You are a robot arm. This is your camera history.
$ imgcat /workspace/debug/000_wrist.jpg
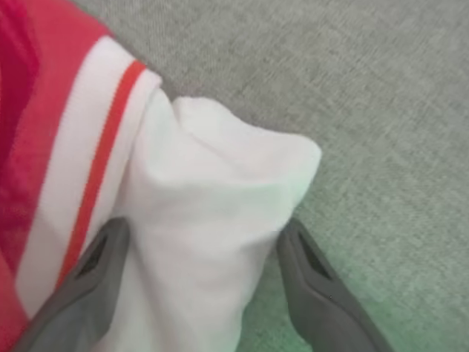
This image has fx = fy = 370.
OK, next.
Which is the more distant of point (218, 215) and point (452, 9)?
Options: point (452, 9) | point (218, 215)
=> point (452, 9)
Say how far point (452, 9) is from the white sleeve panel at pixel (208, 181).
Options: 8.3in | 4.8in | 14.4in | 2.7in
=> 4.8in
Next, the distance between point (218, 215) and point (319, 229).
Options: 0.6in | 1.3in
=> 1.3in
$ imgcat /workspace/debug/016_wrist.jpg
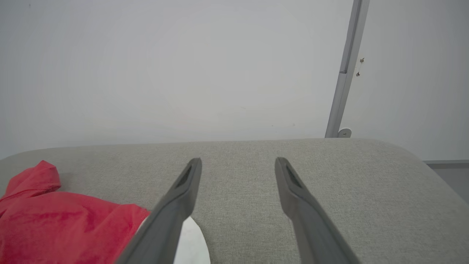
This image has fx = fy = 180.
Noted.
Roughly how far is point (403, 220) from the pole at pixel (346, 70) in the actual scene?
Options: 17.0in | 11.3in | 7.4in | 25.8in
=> 17.0in
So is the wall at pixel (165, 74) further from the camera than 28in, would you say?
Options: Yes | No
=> No
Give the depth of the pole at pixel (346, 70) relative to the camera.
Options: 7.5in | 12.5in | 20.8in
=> 20.8in
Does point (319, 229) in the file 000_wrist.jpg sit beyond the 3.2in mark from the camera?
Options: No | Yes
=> Yes
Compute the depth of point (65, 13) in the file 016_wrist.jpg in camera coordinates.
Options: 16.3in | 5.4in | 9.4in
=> 16.3in
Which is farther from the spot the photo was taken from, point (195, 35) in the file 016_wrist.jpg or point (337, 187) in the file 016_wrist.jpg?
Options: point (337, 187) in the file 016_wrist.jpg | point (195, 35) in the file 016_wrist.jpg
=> point (195, 35) in the file 016_wrist.jpg
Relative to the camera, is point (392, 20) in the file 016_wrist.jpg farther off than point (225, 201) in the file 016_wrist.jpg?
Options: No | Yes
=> Yes
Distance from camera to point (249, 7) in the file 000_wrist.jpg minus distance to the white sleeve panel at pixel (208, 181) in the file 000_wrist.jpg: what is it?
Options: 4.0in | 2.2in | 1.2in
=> 1.2in
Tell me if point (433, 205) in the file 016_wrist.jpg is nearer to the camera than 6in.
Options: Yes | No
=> No
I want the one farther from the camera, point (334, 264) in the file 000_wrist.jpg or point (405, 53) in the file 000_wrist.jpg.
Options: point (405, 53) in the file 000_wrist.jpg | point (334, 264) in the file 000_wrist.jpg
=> point (405, 53) in the file 000_wrist.jpg
